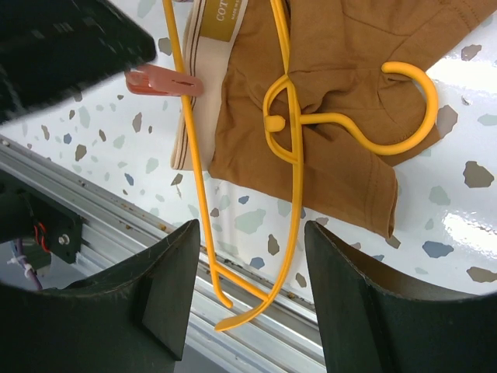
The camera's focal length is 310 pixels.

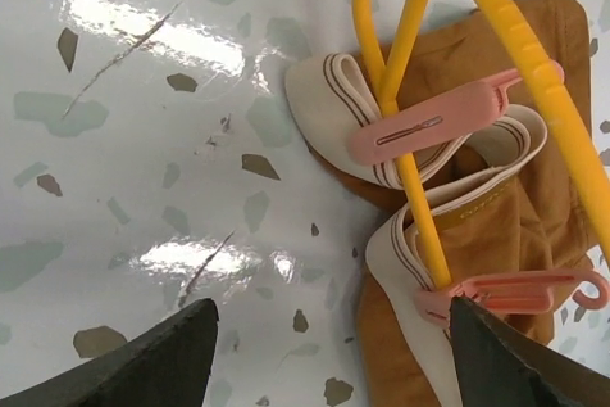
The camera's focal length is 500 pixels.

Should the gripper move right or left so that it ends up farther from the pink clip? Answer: Left
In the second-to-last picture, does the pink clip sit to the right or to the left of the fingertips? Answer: Left
